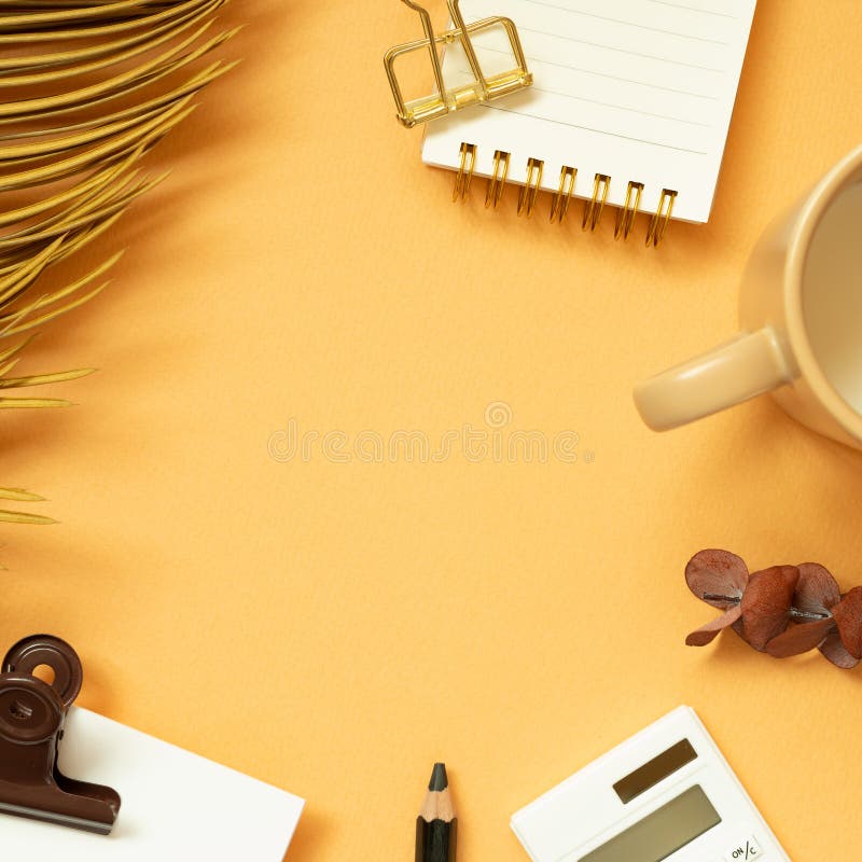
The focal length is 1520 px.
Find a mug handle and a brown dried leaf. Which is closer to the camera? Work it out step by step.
Mug handle: at (713, 380), depth: about 33.5 cm
Brown dried leaf: at (768, 605), depth: about 37.9 cm
Compare the depths: 33.5 < 37.9
Answer: mug handle
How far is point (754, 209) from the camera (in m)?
0.397
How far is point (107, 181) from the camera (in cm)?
37.5
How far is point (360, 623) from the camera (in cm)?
39.8
